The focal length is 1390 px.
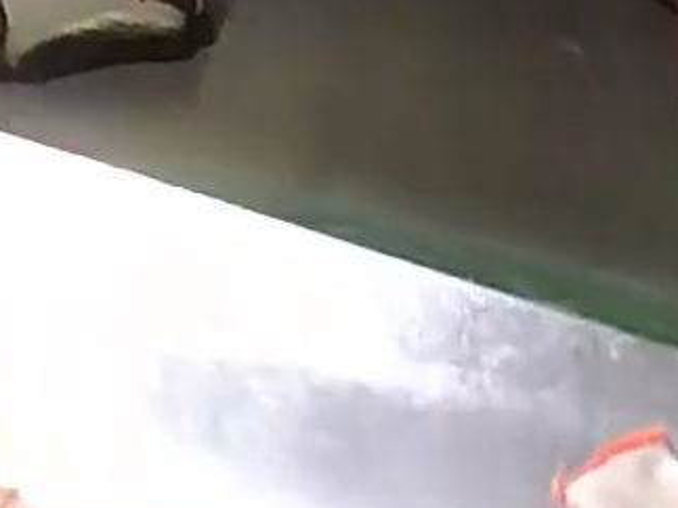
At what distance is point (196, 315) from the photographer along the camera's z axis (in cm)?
70.5

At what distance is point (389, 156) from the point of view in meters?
0.895

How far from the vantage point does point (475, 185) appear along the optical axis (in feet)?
2.782

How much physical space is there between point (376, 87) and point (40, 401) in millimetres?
348

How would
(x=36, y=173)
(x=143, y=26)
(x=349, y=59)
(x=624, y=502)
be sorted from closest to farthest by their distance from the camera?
1. (x=624, y=502)
2. (x=36, y=173)
3. (x=143, y=26)
4. (x=349, y=59)

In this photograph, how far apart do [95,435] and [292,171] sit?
21.0 cm

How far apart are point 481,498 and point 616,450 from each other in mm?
69

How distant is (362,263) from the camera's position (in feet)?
2.347

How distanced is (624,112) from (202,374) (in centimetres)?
31.0

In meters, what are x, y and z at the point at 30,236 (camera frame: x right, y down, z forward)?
(-0.159, -0.009, 0.712)

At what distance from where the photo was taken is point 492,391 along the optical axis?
69.4 cm

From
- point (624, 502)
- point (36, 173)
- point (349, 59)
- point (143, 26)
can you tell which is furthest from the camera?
point (349, 59)

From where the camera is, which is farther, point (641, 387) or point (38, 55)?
point (38, 55)

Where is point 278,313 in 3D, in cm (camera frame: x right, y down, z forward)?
(-3.1, 3.0, 70.4)

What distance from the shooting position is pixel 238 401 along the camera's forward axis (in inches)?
27.04

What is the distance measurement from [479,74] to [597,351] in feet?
0.859

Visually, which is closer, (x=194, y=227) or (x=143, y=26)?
(x=194, y=227)

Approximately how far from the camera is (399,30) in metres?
0.932

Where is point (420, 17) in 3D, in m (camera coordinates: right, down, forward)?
(0.054, -0.157, 0.936)

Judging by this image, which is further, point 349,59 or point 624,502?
point 349,59

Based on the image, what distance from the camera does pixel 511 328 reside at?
70.3 centimetres

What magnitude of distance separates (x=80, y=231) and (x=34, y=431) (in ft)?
0.350

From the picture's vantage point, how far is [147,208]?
72.0cm
